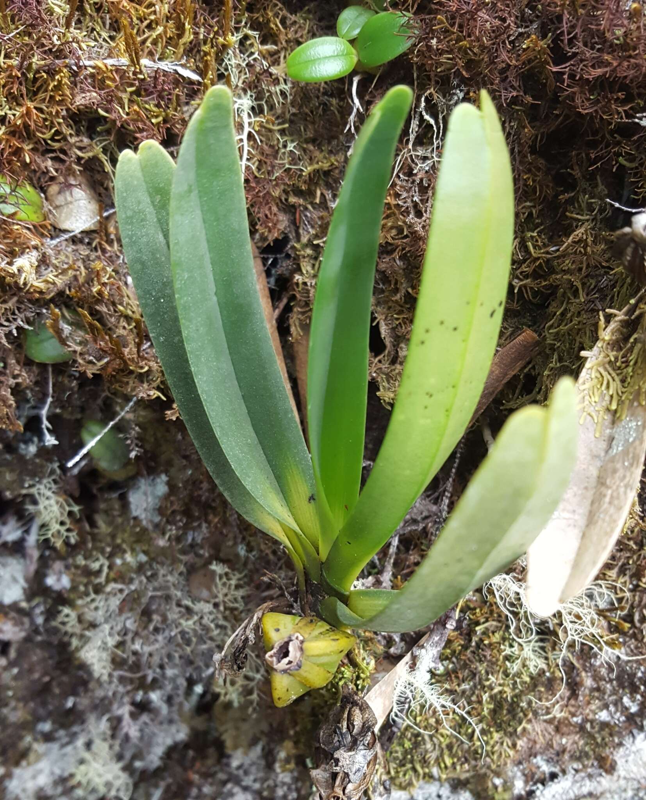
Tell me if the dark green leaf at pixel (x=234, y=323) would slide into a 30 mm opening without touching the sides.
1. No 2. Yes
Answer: 2
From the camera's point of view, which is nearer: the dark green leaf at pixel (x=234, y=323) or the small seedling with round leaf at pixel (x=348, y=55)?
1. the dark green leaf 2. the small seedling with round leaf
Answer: 1
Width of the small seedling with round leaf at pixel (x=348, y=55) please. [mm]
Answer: 14 mm.
